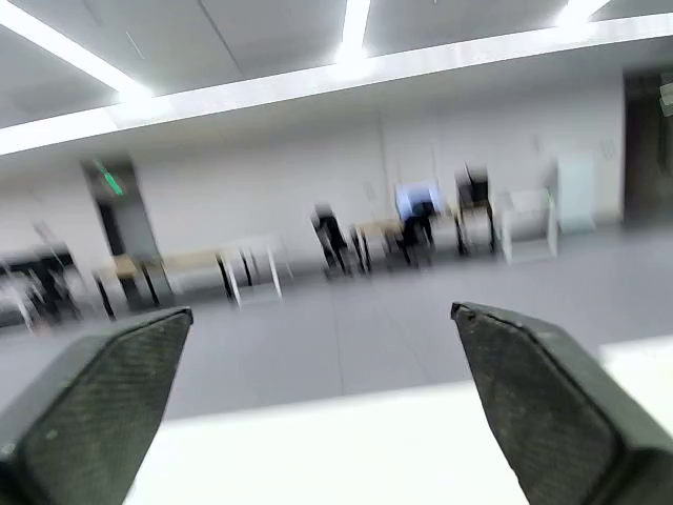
(1) Straight-line distance, the spot at pixel column 130, row 323 to the spot at pixel column 584, row 385, in inches? Just the number.
Solution: 3.9
(2) Quick one: the spot at pixel column 130, row 323 or the spot at pixel column 584, row 385, which is farther out from the camera?
Solution: spot at pixel column 130, row 323
(3) How far into the scene is the spot at pixel column 95, row 444, counting from the camera, in inches? Just the number.
Solution: 2.4
(4) Please estimate how far the spot at pixel column 115, row 359 lies from the spot at pixel column 103, row 453. Use inches. Just the number.
Solution: 0.7
(5) What's the distance to the spot at pixel column 97, row 379 from the camera position, in inches? Just the number.
Solution: 2.4
